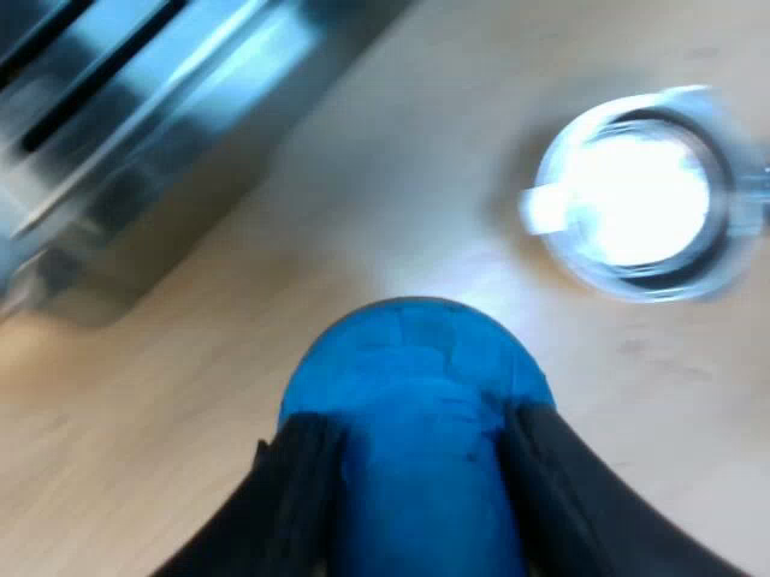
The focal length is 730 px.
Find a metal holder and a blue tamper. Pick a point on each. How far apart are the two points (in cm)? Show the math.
Metal holder: at (632, 192), depth ≈ 23.2 cm
Blue tamper: at (415, 361), depth ≈ 12.0 cm
Offset in the image plane ≈ 8.5 cm
Depth offset = 23.2 - 12.0 = 11.2 cm
Distance = √(offset in the image plane² + depth offset²) = √(8.5² + 11.2²) = 14.1 cm
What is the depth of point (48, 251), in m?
0.184
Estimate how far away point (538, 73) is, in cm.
25.0
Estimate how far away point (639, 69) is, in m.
0.253
